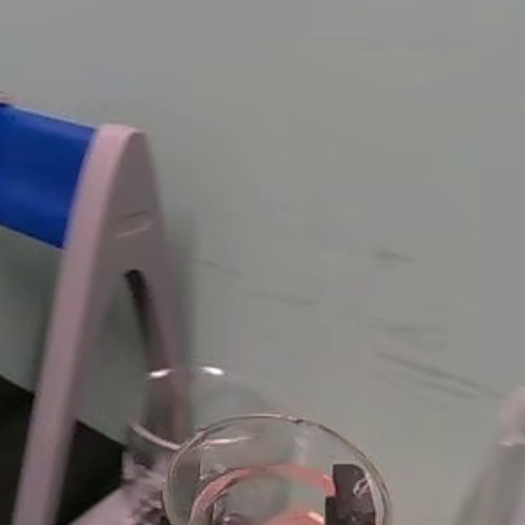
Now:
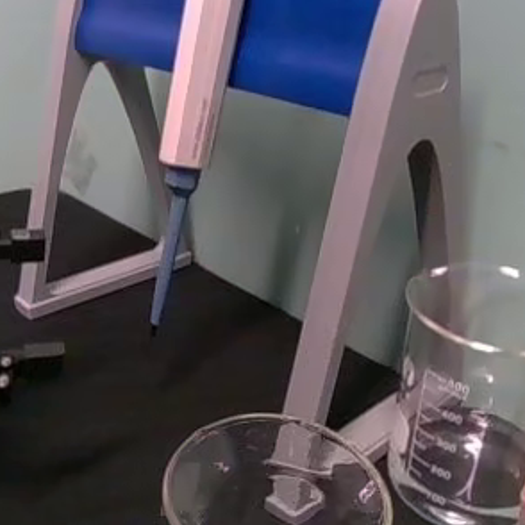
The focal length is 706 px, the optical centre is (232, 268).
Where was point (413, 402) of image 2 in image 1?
[131, 494]
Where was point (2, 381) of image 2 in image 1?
out of view
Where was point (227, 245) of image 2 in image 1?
out of view
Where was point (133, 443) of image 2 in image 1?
out of view
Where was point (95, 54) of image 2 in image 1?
out of view
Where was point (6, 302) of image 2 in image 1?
out of view
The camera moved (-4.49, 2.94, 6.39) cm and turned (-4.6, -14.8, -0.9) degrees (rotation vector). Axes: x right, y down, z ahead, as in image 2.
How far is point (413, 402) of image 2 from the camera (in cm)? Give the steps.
In image 1: (131, 494)
Lens distortion: small
Corrected for the turn = (131, 494) rotated by (4.6, 14.8, 0.9) degrees = (312, 432)
Parallax in x = 312 − 413 = -101 px
Pixels from centre = 312 − 232 = 80 px
Depth = (focal length × move right − pixels from centre × move ahead) / parallax = (706 × (-4.49) − 80 × 6.39) / (-101) = (-3169.94 − 511.2) / (-101) = -3681.14 / (-101) = 36.4 cm
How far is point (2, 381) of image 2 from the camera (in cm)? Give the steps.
In image 1: out of view, so can't triangulate
Depth ≈ 30.8 cm
